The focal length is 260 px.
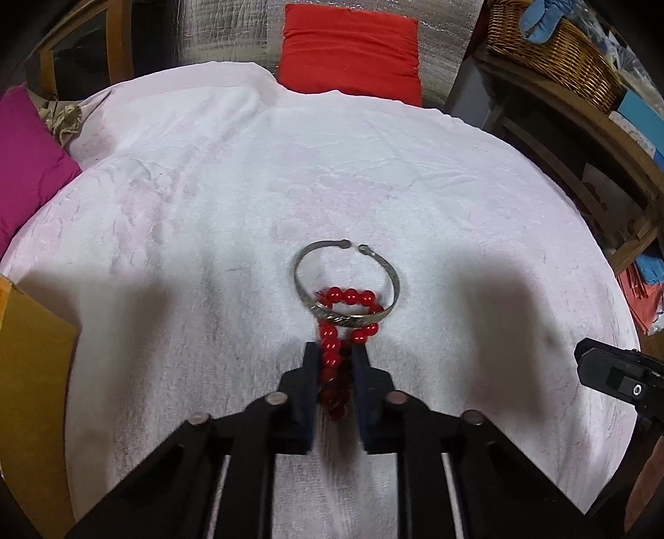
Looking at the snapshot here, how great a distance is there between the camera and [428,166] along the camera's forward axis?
252mm

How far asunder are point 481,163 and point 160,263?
414 mm

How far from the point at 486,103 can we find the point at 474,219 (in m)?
0.979

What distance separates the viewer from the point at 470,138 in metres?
0.386

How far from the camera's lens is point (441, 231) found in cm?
18.8

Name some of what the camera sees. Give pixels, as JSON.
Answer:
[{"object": "silver open bangle", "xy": [309, 259]}, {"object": "red cushion", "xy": [353, 50]}, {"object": "red bead bracelet", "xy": [349, 299]}, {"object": "wicker basket", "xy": [552, 54]}, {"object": "yellow jewelry box", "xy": [29, 353]}, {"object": "magenta cushion", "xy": [25, 166]}]

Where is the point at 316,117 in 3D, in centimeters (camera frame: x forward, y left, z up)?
(31.2, 2.1, 24.2)

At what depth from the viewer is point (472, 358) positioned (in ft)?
0.441

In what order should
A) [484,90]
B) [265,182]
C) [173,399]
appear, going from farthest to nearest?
1. [484,90]
2. [265,182]
3. [173,399]

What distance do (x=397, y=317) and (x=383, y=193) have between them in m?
0.112

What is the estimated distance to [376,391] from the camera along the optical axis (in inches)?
3.39

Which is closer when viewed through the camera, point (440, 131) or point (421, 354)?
point (421, 354)

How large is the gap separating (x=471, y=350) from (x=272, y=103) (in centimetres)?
44.4

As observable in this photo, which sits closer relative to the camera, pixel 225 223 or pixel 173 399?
pixel 173 399

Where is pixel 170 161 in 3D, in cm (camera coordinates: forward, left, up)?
(21.3, 17.6, 13.5)

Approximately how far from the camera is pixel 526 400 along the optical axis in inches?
4.73

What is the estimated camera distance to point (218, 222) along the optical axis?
16.7 centimetres

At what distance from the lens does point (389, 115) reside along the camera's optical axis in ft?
1.188
